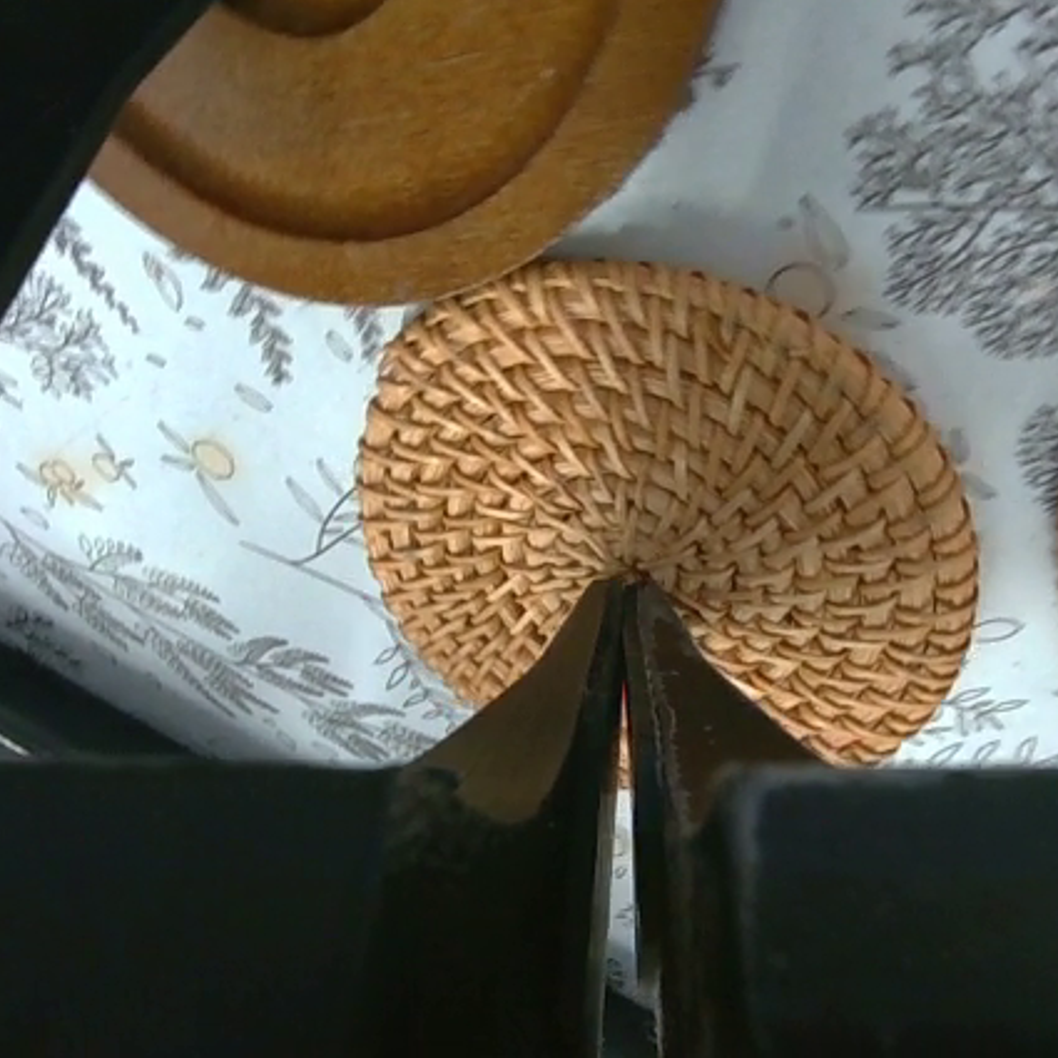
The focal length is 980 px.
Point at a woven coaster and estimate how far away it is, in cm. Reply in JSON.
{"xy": [581, 421], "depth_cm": 14.0}
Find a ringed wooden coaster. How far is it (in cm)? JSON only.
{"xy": [454, 51], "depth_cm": 11.4}
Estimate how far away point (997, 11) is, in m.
0.10
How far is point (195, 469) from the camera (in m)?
0.18
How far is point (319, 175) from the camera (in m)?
0.13
